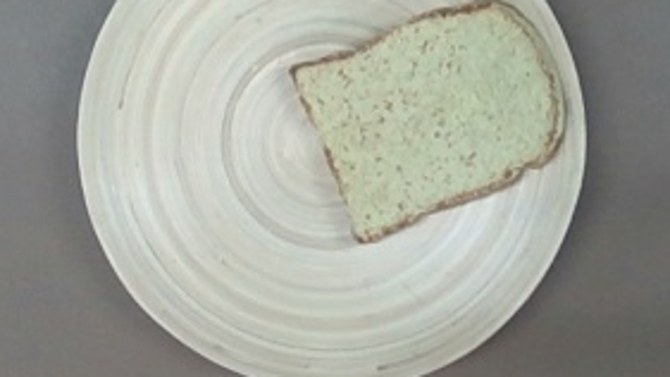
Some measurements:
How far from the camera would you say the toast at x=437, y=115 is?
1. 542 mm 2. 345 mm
1.
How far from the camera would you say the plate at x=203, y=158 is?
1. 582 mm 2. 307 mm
1.
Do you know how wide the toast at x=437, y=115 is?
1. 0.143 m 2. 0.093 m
1.
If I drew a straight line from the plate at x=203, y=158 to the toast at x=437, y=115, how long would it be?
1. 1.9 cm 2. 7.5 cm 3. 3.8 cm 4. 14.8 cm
4.
